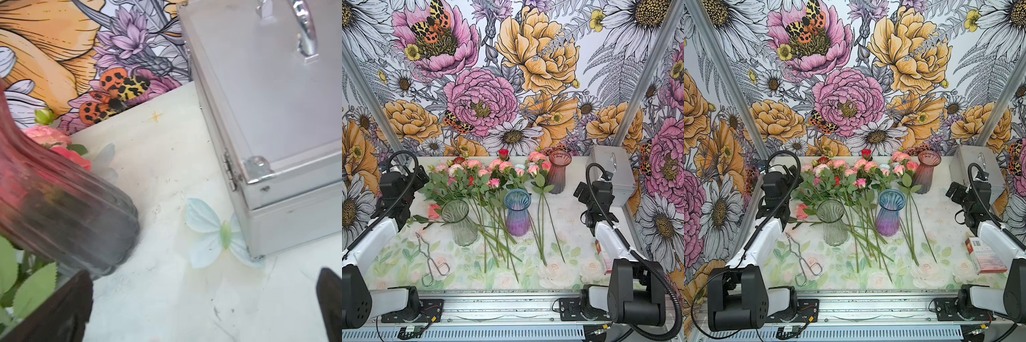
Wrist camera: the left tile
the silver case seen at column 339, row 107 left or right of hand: Right.
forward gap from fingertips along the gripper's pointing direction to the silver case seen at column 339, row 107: 0.07 m.
